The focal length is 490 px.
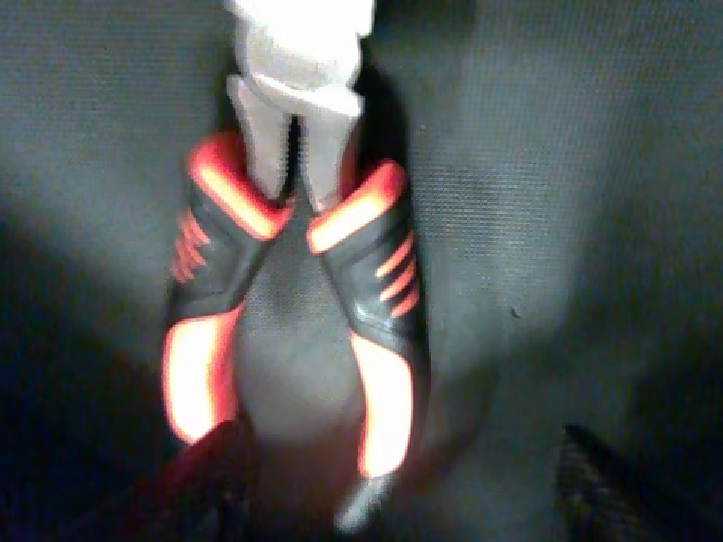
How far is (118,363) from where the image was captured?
0.120 m

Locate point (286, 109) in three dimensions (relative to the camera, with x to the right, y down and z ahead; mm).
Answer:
(-10, -22, 68)

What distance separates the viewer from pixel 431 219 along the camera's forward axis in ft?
0.288

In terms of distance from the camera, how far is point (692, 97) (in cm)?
7.0

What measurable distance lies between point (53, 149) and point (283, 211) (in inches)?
1.87

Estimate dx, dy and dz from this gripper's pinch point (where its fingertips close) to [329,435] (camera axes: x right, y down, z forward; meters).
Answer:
(-0.015, 0.007, 0.029)

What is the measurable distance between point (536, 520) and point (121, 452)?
115 mm

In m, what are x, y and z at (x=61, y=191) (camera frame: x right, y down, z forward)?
(-0.057, -0.015, 0.098)

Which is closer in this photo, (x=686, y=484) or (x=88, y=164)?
(x=88, y=164)

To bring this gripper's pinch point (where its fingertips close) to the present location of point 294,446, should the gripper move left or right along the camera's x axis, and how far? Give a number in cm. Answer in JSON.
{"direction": "left", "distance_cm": 2.5}

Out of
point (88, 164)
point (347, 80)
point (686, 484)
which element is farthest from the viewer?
point (686, 484)

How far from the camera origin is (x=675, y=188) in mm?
78

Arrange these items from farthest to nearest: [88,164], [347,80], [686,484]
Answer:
1. [686,484]
2. [88,164]
3. [347,80]

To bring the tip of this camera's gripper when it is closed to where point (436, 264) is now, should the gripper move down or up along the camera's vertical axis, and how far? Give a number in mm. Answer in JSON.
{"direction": "up", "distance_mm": 36}

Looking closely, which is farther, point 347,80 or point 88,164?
point 88,164

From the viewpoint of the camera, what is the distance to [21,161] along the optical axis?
9.5 centimetres

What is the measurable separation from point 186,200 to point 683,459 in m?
0.125

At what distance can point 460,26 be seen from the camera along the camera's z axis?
0.071m

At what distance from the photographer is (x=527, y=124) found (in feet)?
0.250

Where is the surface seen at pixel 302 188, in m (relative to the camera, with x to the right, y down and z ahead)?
(-0.010, -0.015, 0.088)

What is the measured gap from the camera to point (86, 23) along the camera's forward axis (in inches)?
3.14

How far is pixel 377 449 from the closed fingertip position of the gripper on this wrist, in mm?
5

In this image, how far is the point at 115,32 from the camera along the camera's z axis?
0.080m

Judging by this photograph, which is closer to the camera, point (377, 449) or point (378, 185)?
point (378, 185)

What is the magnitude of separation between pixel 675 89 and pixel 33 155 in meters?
0.111

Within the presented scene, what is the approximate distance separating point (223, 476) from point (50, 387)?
0.070 meters

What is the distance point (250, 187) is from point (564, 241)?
2.17 inches
